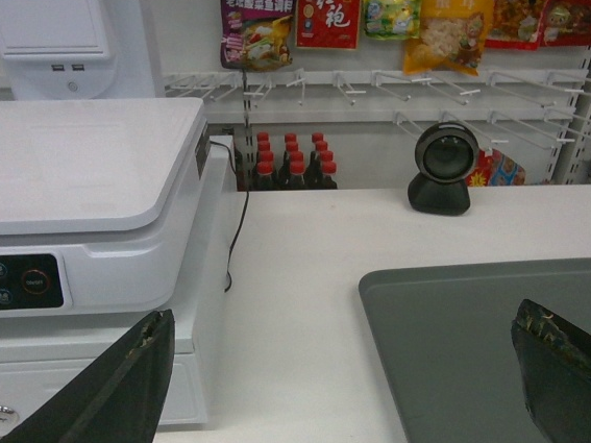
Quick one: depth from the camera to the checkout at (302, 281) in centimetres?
50.9 cm

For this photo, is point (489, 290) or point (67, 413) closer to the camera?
point (67, 413)

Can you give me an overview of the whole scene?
The view looks across a white counter with a white machine on the left, a dark grey mat on the right and a small black device near the back edge. Behind the counter, colourful packets hang by a white rack, and dark bottles with red caps stand below. Dark gripper fingers show at the lower left and right edges.

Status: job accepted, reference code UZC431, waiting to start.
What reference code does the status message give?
UZC431

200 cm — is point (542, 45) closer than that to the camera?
yes

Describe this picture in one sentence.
A white counter in what looks like a shop holds a white scale-like machine, a dark grey mat and a small black round device, with snack packets hanging behind.

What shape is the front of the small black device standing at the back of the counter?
Round

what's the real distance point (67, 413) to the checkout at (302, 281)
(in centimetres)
44.6 cm

